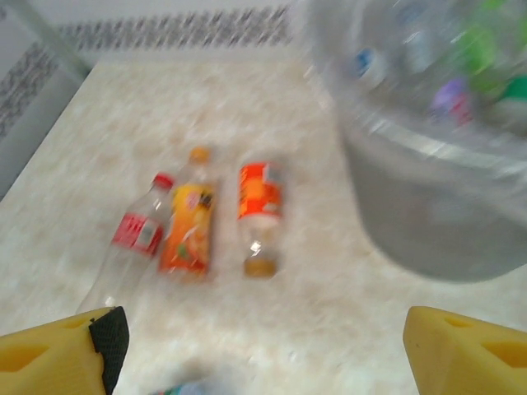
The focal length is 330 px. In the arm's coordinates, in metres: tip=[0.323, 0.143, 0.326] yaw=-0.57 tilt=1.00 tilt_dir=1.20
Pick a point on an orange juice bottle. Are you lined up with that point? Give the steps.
Orange juice bottle: at (185, 254)
Spot straight below the gripper: (346, 370)
Gap right in the picture ≈ -0.180 m
Gap up in the picture ≈ 0.131 m
Picture right, in the arm's axes = (cos(yaw), sin(yaw)) = (cos(-0.57), sin(-0.57)) = (0.842, -0.540)
Picture up, in the arm's axes = (-sin(yaw), cos(yaw)) = (0.540, 0.842)
Move = gap right × picture right + gap up × picture up = -0.180 × (0.842, -0.540) + 0.131 × (0.540, 0.842) = (-0.081, 0.208) m
Goal = tip + move = (0.323, 0.143) + (-0.081, 0.208) = (0.242, 0.351) m
Length of the move = √((-0.081)² + 0.208²) = 0.223 m
Lined up (within 0.02 m)? 0.223 ≥ 0.02, so no
